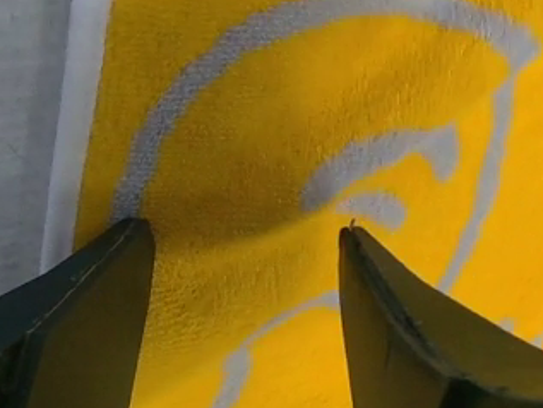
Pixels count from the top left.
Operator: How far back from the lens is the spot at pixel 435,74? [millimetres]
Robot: about 166 mm
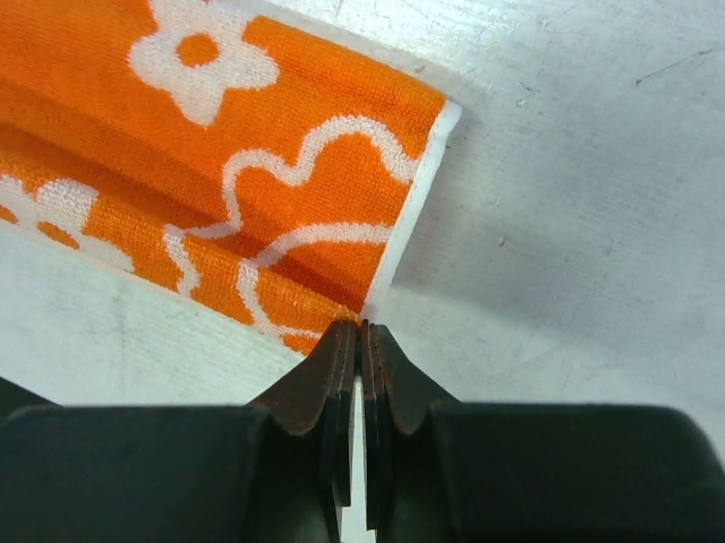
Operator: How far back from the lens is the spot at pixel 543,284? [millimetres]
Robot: about 177 mm
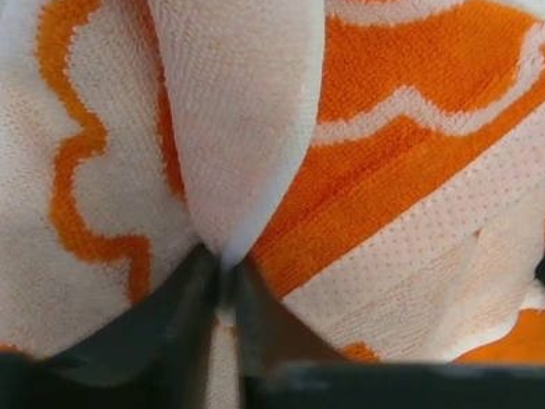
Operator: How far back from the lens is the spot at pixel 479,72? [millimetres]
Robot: about 150 mm
